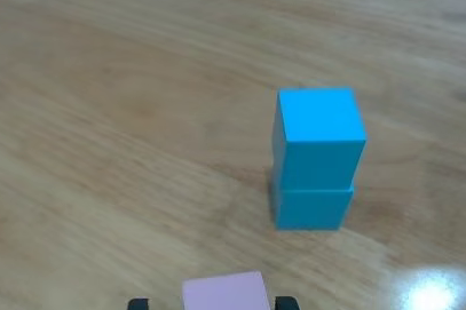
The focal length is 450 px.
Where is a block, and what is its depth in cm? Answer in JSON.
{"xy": [320, 137], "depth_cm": 16.6}
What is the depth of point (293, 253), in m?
0.20
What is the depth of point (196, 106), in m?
0.27
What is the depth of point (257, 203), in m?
0.22
